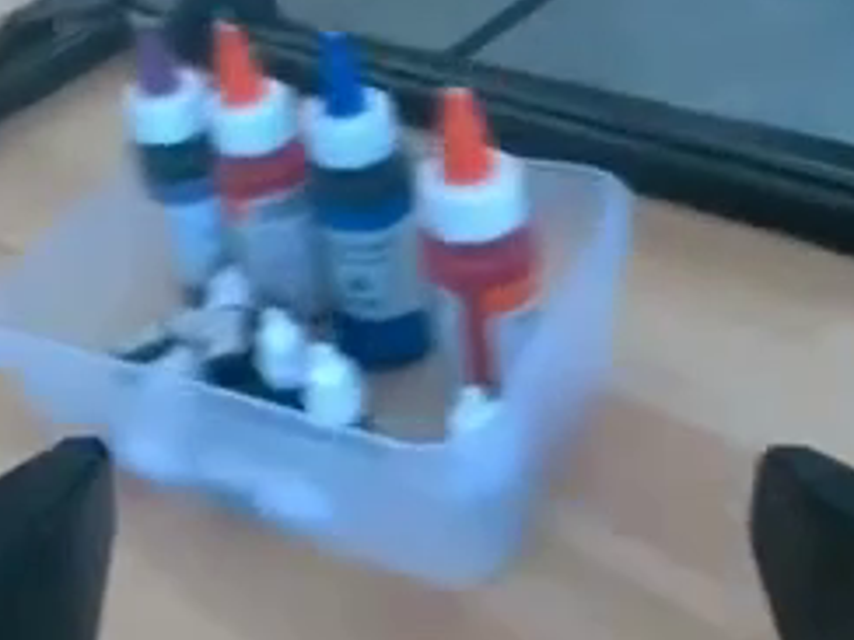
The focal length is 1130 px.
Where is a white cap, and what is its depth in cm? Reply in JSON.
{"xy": [337, 379], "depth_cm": 34.3}
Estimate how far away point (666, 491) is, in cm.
33.5
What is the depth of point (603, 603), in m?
0.309
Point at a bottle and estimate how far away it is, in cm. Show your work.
Location: (358, 166)
Edges: (342, 38), (383, 368)
Size in pixels = √((383 - 342)² + (368 - 38)²) = 333 px
Actual size ≈ 11.4 cm
Depth = focal length · actual size / size in pixels = 1130 · 11.4 / 333 = 38.7 cm
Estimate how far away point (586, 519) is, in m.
0.333
